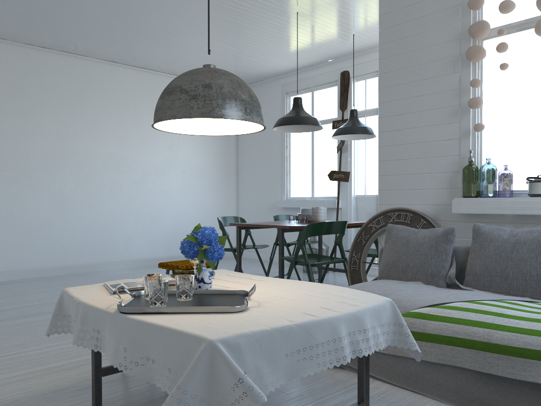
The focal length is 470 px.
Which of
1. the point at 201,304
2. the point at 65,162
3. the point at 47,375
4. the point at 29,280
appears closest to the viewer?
the point at 201,304

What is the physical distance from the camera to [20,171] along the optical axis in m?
7.31

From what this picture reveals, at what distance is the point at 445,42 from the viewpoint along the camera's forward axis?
4266 millimetres

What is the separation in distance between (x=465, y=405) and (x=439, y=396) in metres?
0.16

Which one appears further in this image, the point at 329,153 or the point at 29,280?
the point at 329,153

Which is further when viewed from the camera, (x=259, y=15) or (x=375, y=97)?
(x=375, y=97)

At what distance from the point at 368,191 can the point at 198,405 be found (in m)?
6.49

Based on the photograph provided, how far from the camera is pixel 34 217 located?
24.5ft

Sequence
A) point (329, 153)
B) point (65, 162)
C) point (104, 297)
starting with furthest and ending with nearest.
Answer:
point (329, 153), point (65, 162), point (104, 297)

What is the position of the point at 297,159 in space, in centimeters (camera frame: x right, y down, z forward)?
(51, -100, 899)

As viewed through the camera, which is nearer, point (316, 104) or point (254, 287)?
point (254, 287)

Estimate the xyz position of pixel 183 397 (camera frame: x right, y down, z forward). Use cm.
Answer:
(-30, 65, 164)

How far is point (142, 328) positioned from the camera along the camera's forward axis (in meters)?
1.91

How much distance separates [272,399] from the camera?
283cm

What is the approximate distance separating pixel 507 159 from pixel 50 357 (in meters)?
4.03

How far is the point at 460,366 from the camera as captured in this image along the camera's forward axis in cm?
270

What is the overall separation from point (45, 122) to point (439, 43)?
6.12 metres

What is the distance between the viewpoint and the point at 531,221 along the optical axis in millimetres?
3759

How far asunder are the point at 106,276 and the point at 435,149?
5.53 meters

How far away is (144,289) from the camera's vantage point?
228cm

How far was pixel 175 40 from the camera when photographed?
718cm

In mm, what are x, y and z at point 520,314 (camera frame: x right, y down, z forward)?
(1461, 603, 2736)

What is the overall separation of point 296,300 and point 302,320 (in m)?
0.36
